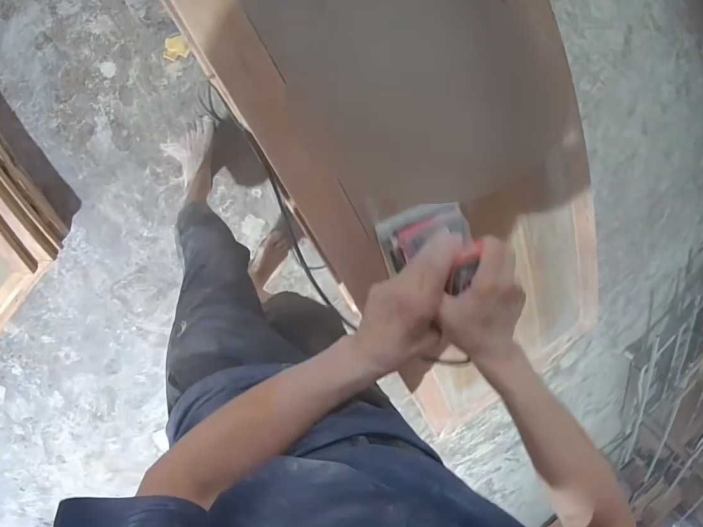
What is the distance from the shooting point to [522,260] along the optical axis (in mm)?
598

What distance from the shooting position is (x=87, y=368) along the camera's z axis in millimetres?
1109

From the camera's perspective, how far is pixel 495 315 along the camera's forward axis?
1.273ft

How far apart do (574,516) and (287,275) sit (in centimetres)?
111.3

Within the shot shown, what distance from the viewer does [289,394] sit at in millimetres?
349

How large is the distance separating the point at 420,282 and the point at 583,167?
395 mm

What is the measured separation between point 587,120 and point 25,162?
1993 mm

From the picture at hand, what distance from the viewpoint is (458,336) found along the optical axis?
1.327 ft

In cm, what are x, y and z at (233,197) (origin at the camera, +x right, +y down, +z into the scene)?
(-33.9, -19.7, 108.8)

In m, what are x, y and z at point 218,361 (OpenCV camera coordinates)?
(-0.169, 0.119, 0.462)

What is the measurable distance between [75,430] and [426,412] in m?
1.38

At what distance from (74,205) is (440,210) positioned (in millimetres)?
1019

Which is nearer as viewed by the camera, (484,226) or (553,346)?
(484,226)

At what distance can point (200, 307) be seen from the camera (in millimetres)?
528

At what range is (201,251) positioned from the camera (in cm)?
61.2

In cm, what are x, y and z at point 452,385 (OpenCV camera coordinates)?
(18.6, 22.1, 67.5)

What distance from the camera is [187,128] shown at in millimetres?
946

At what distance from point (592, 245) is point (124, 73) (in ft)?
3.90

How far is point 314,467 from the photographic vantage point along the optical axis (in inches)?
9.98
